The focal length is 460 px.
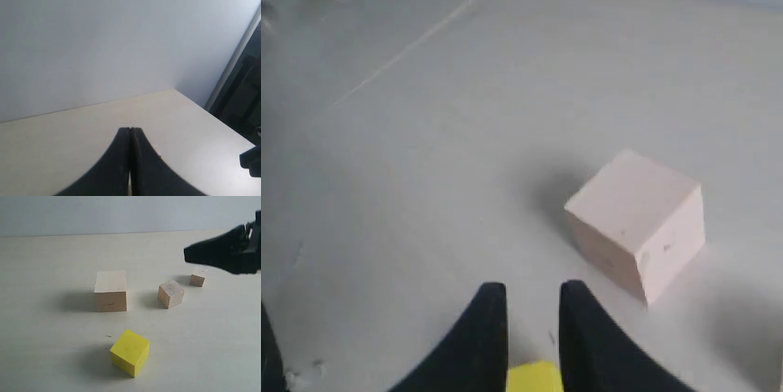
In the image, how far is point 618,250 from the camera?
369mm

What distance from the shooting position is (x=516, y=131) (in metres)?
0.624

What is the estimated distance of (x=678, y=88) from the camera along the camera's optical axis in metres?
0.563

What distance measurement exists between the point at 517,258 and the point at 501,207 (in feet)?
0.258

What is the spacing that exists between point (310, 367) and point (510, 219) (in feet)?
0.845

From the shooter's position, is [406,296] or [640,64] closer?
[406,296]

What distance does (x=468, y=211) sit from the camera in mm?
556

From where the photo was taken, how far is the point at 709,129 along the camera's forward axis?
1.651 feet

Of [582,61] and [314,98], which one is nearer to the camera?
[582,61]

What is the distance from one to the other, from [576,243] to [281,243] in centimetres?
42.1

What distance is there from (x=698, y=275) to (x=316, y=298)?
0.424 meters

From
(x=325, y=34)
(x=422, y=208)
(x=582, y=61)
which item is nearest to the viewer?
(x=422, y=208)

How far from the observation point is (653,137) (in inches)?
20.63

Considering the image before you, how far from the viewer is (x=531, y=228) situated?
0.503 m

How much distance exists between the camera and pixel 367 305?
0.515 meters

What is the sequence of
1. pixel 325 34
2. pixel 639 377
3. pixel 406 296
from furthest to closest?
pixel 325 34, pixel 406 296, pixel 639 377

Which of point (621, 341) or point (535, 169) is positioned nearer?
point (621, 341)

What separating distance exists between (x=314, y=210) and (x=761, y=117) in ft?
1.929

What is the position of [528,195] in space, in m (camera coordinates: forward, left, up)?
(0.538, -0.008, 0.001)

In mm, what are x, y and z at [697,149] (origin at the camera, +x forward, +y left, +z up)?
(491, -187, 49)

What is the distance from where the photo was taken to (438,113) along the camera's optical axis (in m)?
0.719

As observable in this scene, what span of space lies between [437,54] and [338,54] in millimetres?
302

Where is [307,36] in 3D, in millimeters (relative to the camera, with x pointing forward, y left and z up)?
(1156, 534, 398)
